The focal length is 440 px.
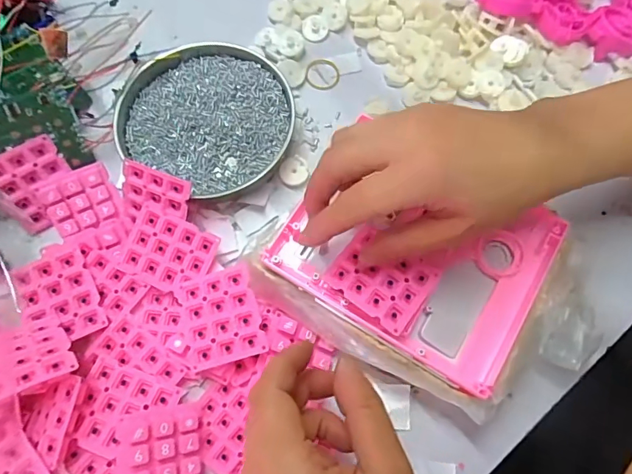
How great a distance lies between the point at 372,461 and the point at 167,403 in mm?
145

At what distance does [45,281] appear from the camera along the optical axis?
0.293 m

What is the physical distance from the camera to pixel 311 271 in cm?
29.7

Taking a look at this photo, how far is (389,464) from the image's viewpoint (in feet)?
0.631

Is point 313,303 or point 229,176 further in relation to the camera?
point 229,176

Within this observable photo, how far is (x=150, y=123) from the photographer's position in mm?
350

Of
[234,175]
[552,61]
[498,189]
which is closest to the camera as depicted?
[498,189]

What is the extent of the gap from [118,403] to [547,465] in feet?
1.437

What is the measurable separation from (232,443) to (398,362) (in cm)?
11.7

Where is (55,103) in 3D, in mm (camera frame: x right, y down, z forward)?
(-190, -97, 323)

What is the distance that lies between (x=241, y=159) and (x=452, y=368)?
8.54 inches

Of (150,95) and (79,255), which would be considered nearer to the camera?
(79,255)

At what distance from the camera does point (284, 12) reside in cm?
39.5

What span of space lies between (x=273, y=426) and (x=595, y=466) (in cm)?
44.3

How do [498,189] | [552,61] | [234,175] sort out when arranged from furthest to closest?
[552,61] > [234,175] > [498,189]

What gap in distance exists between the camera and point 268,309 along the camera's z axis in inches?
12.06

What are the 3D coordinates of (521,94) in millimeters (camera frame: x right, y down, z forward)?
(170, -118, 366)

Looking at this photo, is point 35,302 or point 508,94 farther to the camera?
point 508,94

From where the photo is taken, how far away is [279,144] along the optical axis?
34.6 cm

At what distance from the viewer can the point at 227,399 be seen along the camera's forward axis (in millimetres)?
292

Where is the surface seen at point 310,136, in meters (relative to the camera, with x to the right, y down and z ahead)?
(-0.005, -0.083, 0.365)

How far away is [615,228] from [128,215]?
1.223 feet

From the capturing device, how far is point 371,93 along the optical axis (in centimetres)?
37.7
